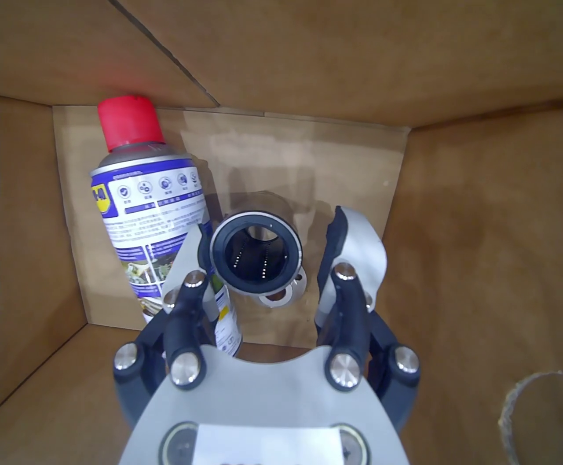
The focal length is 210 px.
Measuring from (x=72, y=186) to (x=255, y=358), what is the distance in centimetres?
22.8

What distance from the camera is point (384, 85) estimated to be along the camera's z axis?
85 millimetres

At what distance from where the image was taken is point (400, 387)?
62mm

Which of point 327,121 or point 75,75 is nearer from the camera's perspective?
point 75,75

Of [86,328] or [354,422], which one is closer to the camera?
[354,422]

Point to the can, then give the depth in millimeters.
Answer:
[147,189], 112 millimeters

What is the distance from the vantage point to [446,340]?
106 mm

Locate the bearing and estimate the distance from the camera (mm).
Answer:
[256,259], 141 mm

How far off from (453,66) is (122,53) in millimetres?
118

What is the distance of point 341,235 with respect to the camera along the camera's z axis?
92 millimetres

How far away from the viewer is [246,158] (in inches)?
6.49

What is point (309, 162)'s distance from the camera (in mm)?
165

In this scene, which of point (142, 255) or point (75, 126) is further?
point (75, 126)

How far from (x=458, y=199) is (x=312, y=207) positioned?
0.316 feet

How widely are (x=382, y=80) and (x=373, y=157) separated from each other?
0.089 m

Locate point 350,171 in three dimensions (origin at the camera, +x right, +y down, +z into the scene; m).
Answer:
(0.062, -0.042, 0.166)

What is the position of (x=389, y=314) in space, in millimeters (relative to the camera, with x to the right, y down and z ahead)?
(92, 71, 160)

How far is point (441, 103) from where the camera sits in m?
0.092

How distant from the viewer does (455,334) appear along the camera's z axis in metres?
0.101
